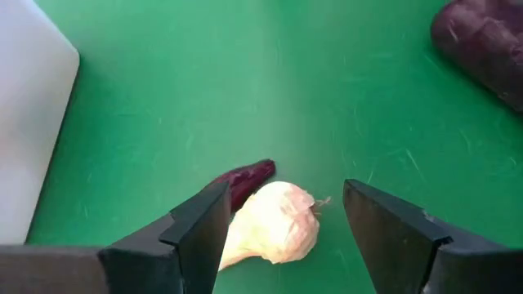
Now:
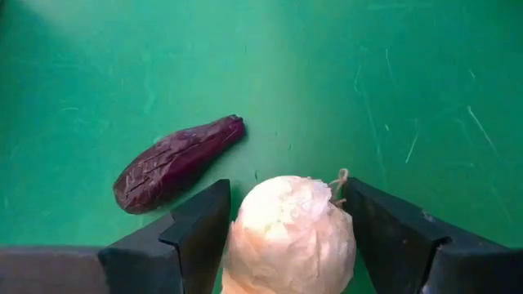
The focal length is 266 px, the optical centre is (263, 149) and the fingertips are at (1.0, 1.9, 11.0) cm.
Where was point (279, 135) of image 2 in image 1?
[294, 171]
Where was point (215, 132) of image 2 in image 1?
[257, 171]
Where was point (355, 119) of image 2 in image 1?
[335, 158]
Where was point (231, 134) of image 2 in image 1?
[265, 172]
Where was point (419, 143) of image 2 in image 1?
[374, 173]
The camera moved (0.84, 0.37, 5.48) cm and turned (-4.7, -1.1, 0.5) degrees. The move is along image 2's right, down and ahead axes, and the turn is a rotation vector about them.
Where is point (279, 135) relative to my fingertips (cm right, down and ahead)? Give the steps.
Match in image 1: (294, 171)
Lens distortion: too large to triangulate
Estimated depth ≈ 11.5 cm
Right of the camera = (x - centre x) · depth / focal length = (279 - 263) · 11.5 / 266 = 0.7 cm
Down from the camera = (y - centre y) · depth / focal length = (135 - 149) · 11.5 / 266 = -0.6 cm
From the fingertips = (right, down, depth) - fingertips = (0.7, -0.6, 11.5) - (1.0, 1.9, 11.0) = (-0.3, -2.5, 0.5) cm
If I closed now, would that point be between the fingertips? no
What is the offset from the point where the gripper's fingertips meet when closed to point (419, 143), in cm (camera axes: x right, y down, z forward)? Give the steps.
Match in image 1: (374, 173)
Lens distortion: small
With the camera's turn undone = (374, 173) rotated by (4.7, 1.1, -0.5) degrees = (380, 150)
Disparity in x = 380 - 419 = -39 px
Pixels from centre = 380 - 263 = 117 px
Depth = (focal length · move right - pixels from centre · move ahead) / disparity = (266 · 0.84 - 117 · 5.48) / (-39) = (223.44 - 641.16) / (-39) = -417.72 / (-39) = 10.7 cm
Right of the camera = (x - centre x) · depth / focal length = (419 - 263) · 10.7 / 266 = 6.3 cm
Down from the camera = (y - centre y) · depth / focal length = (143 - 149) · 10.7 / 266 = -0.2 cm
From the fingertips = (right, down, depth) - fingertips = (6.3, -0.2, 10.7) - (1.0, 1.9, 11.0) = (5.3, -2.1, -0.3) cm
If I closed now, would that point be between the fingertips? no
